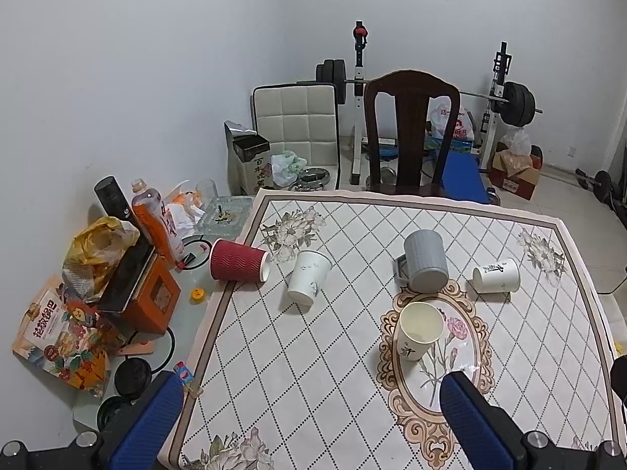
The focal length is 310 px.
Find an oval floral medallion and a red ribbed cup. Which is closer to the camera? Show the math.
Oval floral medallion: pixel (463, 348), depth ≈ 50.1 cm
Red ribbed cup: pixel (235, 261), depth ≈ 59.1 cm
Compare the depths: 50.1 < 59.1
Closer: oval floral medallion
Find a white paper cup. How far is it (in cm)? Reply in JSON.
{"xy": [421, 326], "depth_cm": 45.2}
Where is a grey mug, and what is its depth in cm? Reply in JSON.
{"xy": [427, 266], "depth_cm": 53.3}
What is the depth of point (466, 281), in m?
0.592
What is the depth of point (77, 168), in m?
0.476
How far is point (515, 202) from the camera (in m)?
1.844
